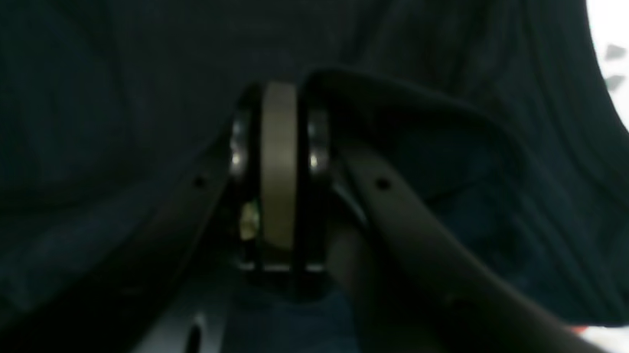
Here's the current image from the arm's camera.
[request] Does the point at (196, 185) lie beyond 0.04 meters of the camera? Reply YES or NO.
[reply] YES
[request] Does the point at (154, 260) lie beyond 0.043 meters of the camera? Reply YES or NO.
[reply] YES
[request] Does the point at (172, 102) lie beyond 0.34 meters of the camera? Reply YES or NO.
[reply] NO
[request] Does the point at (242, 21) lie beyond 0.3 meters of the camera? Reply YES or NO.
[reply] NO
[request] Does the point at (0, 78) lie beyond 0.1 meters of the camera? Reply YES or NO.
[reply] YES
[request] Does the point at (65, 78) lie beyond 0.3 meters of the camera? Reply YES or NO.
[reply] NO
